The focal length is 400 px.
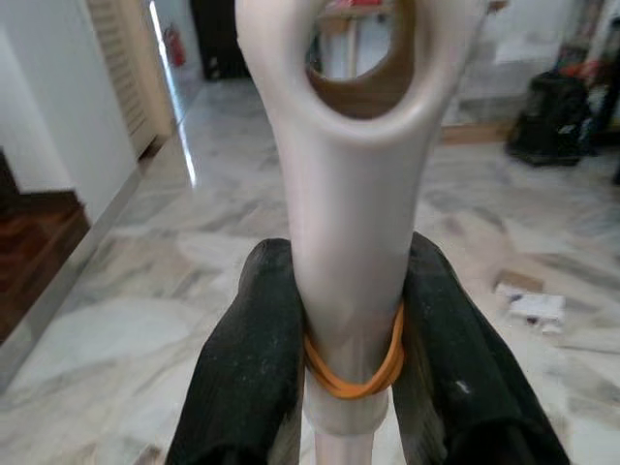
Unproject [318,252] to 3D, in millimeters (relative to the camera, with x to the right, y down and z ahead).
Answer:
(1, 3, 65)

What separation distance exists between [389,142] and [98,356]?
3.789 ft

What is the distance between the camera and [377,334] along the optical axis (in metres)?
0.07

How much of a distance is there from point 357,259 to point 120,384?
107.2cm

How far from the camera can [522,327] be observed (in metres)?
1.03

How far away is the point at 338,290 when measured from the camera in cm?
6.7

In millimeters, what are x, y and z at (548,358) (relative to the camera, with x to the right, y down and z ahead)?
(570, 309, 954)

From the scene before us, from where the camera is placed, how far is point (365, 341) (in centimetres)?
7.3

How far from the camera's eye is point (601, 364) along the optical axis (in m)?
0.94

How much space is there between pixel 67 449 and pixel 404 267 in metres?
1.04

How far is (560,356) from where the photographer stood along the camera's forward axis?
95.8 cm

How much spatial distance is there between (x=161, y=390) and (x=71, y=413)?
0.657 feet

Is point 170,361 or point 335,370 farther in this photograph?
point 170,361

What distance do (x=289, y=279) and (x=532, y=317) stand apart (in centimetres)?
117.4

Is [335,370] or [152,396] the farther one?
[152,396]

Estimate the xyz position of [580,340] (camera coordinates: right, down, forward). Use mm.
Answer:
(675, 275, 994)

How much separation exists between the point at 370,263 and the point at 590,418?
1.04 meters

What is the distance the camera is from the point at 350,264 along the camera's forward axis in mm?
65

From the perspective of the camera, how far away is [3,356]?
3.129 feet

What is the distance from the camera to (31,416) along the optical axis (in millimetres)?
898
